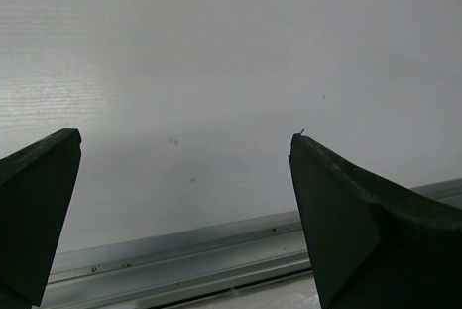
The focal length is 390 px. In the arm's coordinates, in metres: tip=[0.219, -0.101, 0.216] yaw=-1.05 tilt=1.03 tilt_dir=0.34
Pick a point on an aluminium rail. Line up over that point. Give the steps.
Aluminium rail: at (178, 252)
Where the gripper would land: (126, 141)
Gap right in the image ≈ 0.052 m
Gap up in the image ≈ -0.102 m
Image right, in the arm's axes = (cos(yaw), sin(yaw)) = (cos(-1.05), sin(-1.05)) = (0.498, -0.867)
Image up, in the arm's axes = (-sin(yaw), cos(yaw)) = (0.867, 0.498)
Move = gap right × image right + gap up × image up = 0.052 × (0.498, -0.867) + (-0.102) × (0.867, 0.498) = (-0.063, -0.096) m
New position = tip + move = (0.219, -0.101) + (-0.063, -0.096) = (0.156, -0.197) m
Length of the move = √((-0.063)² + (-0.096)²) = 0.115 m
Lined up before moving (within 0.02 m)? 0.115 ≥ 0.02, so no
